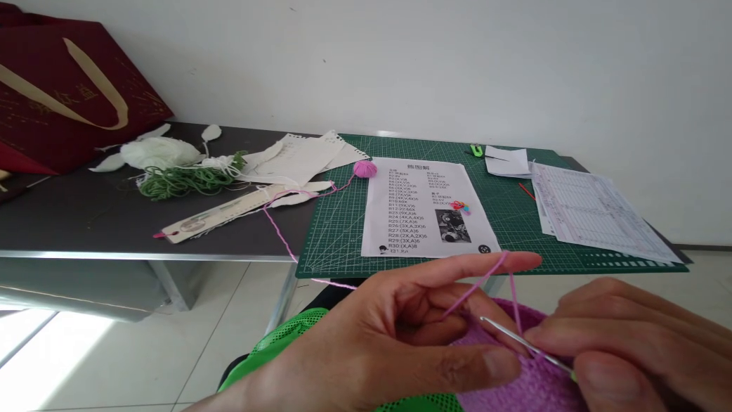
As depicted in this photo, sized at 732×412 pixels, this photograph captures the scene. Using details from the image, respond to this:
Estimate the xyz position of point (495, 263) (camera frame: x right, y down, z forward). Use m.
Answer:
(0.066, 0.039, 0.107)

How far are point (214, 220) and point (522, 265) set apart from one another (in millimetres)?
376

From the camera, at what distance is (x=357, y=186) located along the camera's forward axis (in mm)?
413

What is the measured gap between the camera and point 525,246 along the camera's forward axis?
319mm

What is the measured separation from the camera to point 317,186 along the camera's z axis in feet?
1.298

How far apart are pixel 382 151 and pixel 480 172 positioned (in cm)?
23.1

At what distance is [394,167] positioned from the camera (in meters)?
0.460

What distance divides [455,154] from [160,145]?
1.777 ft

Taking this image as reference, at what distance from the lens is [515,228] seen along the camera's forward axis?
34.6 centimetres

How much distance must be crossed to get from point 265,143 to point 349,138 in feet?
0.588

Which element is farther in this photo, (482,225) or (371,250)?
(482,225)

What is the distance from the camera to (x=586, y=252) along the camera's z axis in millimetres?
312

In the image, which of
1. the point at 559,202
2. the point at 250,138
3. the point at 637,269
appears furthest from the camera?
the point at 250,138

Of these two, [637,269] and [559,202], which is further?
[559,202]

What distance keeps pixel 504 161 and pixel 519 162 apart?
0.036 metres

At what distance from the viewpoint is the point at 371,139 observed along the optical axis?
1.782 feet

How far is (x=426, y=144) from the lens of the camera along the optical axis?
1.800 feet

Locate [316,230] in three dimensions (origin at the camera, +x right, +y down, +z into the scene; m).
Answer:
(-0.069, 0.047, 0.337)

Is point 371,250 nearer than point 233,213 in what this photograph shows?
Yes

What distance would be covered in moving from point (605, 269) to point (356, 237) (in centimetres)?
38.6

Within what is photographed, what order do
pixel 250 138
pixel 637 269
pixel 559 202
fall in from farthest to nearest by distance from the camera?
1. pixel 250 138
2. pixel 559 202
3. pixel 637 269

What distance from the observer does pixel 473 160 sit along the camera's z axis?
0.497 metres

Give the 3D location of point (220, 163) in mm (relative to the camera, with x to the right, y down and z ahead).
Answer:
(-229, -91, 393)
